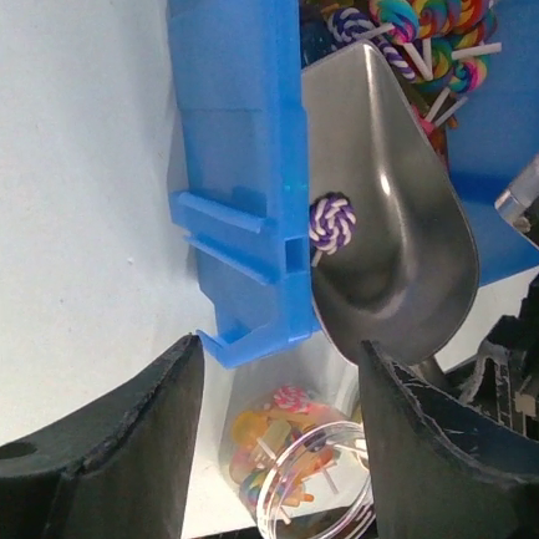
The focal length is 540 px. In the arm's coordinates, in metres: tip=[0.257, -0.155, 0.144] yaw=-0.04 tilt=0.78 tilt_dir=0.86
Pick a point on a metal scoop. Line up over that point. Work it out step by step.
Metal scoop: at (391, 223)
Spot straight below the gripper: (133, 252)
Error right in the image ≈ 0.102 m
Error up in the image ≈ 0.016 m
Image right, in the arm's axes = (cos(yaw), sin(yaw)) = (cos(-0.04), sin(-0.04)) = (0.999, -0.040)
Image up, in the arm's axes = (-sin(yaw), cos(yaw)) = (0.040, 0.999)
Move = error right * image right + error up * image up = 0.102 * (0.999, -0.040) + 0.016 * (0.040, 0.999) = (0.103, 0.012) m
Goal = tip + move = (0.257, -0.155) + (0.103, 0.012) = (0.360, -0.143) m
Length of the move = sqrt(0.103^2 + 0.012^2) = 0.104 m
Lined up before the move (within 0.02 m)? 0.104 >= 0.02, so no
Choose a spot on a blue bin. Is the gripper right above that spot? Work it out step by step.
Blue bin: at (240, 151)
Spot straight below the gripper: (133, 252)
Error right in the image ≈ 0.022 m
Error up in the image ≈ 0.051 m
Image right, in the arm's axes = (cos(yaw), sin(yaw)) = (cos(-0.04), sin(-0.04)) = (0.999, -0.040)
Image up, in the arm's axes = (-sin(yaw), cos(yaw)) = (0.040, 0.999)
Move = error right * image right + error up * image up = 0.022 * (0.999, -0.040) + 0.051 * (0.040, 0.999) = (0.024, 0.050) m
Goal = tip + move = (0.257, -0.155) + (0.024, 0.050) = (0.281, -0.105) m
Length of the move = sqrt(0.024^2 + 0.050^2) = 0.055 m
Lined up (within 0.02 m)? 0.055 >= 0.02, so no
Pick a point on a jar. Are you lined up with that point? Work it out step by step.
Jar: at (304, 461)
Spot straight below the gripper: (133, 252)
Error right in the image ≈ 0.074 m
Error up in the image ≈ -0.121 m
Image right, in the arm's axes = (cos(yaw), sin(yaw)) = (cos(-0.04), sin(-0.04)) = (0.999, -0.040)
Image up, in the arm's axes = (-sin(yaw), cos(yaw)) = (0.040, 0.999)
Move = error right * image right + error up * image up = 0.074 * (0.999, -0.040) + (-0.121) * (0.040, 0.999) = (0.069, -0.124) m
Goal = tip + move = (0.257, -0.155) + (0.069, -0.124) = (0.326, -0.279) m
Length of the move = sqrt(0.069^2 + (-0.124)^2) = 0.142 m
Lined up (within 0.02 m)? 0.142 >= 0.02, so no
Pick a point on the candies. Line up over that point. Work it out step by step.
Candies: at (415, 20)
Spot straight below the gripper: (133, 252)
Error right in the image ≈ 0.105 m
Error up in the image ≈ 0.102 m
Image right, in the arm's axes = (cos(yaw), sin(yaw)) = (cos(-0.04), sin(-0.04)) = (0.999, -0.040)
Image up, in the arm's axes = (-sin(yaw), cos(yaw)) = (0.040, 0.999)
Move = error right * image right + error up * image up = 0.105 * (0.999, -0.040) + 0.102 * (0.040, 0.999) = (0.109, 0.098) m
Goal = tip + move = (0.257, -0.155) + (0.109, 0.098) = (0.366, -0.057) m
Length of the move = sqrt(0.109^2 + 0.098^2) = 0.147 m
Lined up before the move (within 0.02 m)? 0.147 >= 0.02, so no
